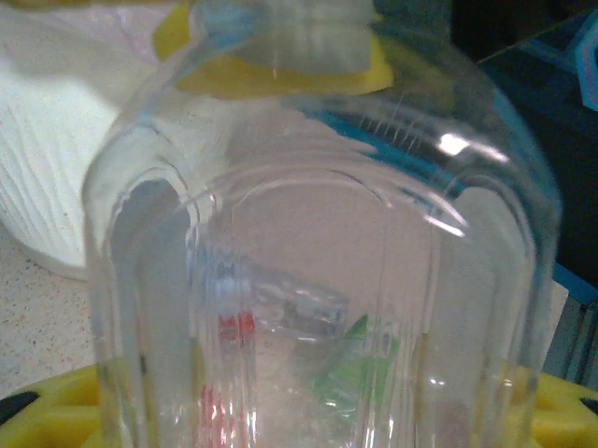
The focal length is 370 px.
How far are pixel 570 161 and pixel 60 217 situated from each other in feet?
1.983

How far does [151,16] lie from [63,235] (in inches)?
8.47

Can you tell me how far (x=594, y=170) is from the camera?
48.0cm

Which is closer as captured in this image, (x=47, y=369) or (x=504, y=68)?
(x=47, y=369)

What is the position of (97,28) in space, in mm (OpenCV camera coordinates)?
(-93, -90, 166)

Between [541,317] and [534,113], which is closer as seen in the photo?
[541,317]

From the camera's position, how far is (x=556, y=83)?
1.538ft

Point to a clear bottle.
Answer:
[307,280]

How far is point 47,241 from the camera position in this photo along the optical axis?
0.309 m

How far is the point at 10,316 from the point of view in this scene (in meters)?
0.318

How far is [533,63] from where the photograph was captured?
476mm

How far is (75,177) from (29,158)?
2.9cm

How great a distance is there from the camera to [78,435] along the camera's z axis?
0.060 m

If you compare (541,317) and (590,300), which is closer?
(541,317)

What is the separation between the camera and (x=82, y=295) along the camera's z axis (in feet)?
1.135

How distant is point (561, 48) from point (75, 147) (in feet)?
1.800

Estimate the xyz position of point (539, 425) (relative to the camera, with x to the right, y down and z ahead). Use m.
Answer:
(0.038, 0.032, 0.056)

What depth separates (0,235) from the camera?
1.218ft
